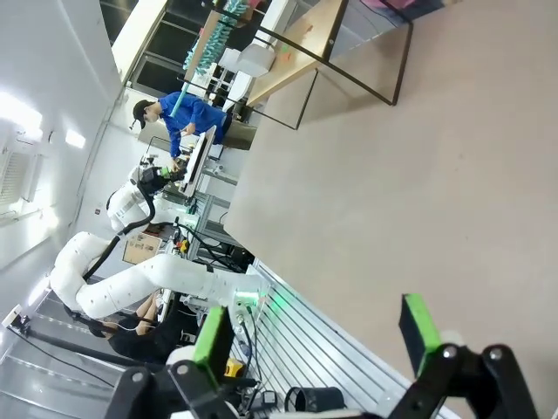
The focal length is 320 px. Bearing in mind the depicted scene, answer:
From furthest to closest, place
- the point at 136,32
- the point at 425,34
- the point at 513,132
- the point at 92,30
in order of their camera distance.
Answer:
the point at 136,32 → the point at 92,30 → the point at 425,34 → the point at 513,132

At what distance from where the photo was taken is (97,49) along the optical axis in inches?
120.02

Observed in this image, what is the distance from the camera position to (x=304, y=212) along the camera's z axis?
0.670m

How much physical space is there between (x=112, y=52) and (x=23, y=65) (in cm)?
219.5

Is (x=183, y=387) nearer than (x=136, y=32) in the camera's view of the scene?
Yes

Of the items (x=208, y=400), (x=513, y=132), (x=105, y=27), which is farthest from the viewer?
(x=105, y=27)

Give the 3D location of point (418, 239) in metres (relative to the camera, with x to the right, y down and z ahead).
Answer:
(0.189, 0.027, 0.382)

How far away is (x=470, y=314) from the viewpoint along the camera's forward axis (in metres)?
0.282

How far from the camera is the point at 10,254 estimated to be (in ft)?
8.881

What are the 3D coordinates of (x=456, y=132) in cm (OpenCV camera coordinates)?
(24.4, -11.5, 36.4)

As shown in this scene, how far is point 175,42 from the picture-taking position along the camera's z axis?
14.120 feet

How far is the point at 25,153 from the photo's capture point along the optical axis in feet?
8.031

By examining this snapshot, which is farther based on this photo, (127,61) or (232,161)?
(127,61)

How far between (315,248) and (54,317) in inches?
193.85

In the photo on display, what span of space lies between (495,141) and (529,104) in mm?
68

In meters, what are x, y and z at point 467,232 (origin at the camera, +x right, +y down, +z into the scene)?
(0.222, 0.015, 0.317)

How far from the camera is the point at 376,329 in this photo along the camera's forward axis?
1.303ft

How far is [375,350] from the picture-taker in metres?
0.386

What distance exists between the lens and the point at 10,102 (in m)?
1.796

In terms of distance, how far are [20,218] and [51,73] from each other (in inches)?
65.05

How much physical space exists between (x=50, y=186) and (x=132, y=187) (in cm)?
336.7

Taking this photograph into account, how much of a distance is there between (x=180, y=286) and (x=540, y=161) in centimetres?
95.6
